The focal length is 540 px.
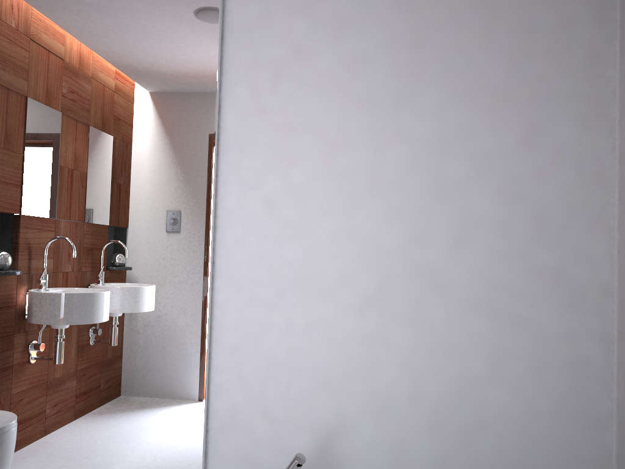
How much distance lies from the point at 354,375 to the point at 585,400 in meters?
0.58

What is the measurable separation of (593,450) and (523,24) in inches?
43.5

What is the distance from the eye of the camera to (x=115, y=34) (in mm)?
1536

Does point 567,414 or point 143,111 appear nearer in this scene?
point 567,414

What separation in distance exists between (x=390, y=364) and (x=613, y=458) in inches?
23.3

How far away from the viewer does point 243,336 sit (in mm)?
1476

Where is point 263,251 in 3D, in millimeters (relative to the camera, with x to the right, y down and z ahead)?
(-134, 46, 1479)

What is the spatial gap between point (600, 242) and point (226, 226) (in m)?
0.98

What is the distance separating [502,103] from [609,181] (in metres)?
0.34

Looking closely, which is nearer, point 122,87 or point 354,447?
point 354,447

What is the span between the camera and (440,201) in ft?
4.69

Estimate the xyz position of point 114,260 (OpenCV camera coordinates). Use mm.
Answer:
(-551, 72, 1507)

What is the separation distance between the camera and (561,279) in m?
1.38

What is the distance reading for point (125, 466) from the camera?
148 cm

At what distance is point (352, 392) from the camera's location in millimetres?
1434

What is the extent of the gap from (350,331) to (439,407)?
30 centimetres

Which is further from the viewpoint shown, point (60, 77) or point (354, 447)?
point (60, 77)

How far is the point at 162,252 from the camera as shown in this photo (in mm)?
1491

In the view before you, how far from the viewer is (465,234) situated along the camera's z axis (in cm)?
142

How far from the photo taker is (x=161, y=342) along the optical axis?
58.2 inches

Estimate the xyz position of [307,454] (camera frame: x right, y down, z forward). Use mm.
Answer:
(-12, 584, 1441)
